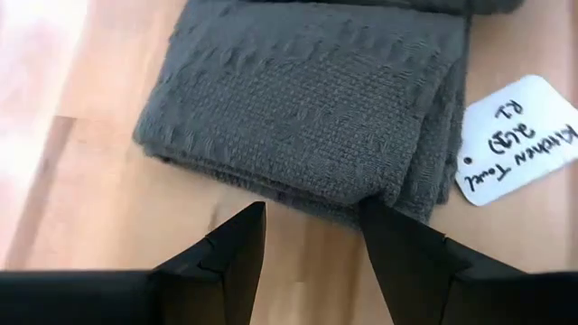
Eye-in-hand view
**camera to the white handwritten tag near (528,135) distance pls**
roughly 11.0 cm

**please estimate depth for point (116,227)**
roughly 12.3 cm

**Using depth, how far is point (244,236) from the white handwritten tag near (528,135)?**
roughly 11.3 cm

